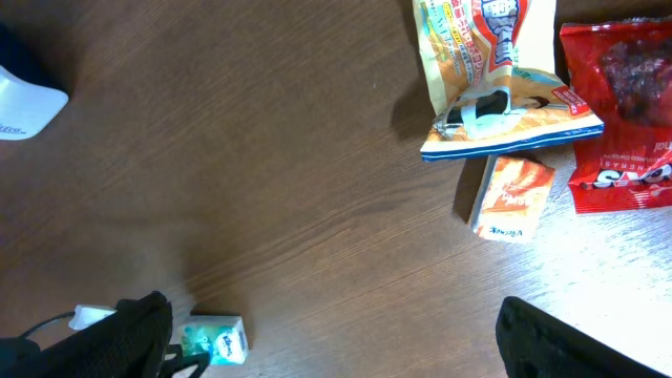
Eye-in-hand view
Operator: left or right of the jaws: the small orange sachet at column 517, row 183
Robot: Right
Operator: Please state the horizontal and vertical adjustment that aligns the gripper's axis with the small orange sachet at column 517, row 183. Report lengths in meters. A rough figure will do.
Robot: 0.16 m to the right, then 0.05 m down
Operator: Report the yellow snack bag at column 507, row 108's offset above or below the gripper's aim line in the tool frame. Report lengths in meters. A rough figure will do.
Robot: 0.02 m up
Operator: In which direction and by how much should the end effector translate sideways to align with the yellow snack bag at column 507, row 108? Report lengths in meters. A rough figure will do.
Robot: 0.13 m to the right
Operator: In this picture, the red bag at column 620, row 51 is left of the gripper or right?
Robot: Right
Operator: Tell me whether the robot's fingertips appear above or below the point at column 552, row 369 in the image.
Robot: Above
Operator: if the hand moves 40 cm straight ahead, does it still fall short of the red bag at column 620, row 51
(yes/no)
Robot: No
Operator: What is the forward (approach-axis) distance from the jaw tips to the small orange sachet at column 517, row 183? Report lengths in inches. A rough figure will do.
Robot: 8 in
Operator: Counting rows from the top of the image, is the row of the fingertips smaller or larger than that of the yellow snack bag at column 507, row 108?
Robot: Larger
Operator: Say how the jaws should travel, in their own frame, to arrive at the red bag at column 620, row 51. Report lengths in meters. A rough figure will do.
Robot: 0.22 m to the right, then 0.06 m up, then 0.21 m forward
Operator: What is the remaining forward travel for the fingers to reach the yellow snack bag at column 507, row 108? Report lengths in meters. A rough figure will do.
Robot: 0.18 m
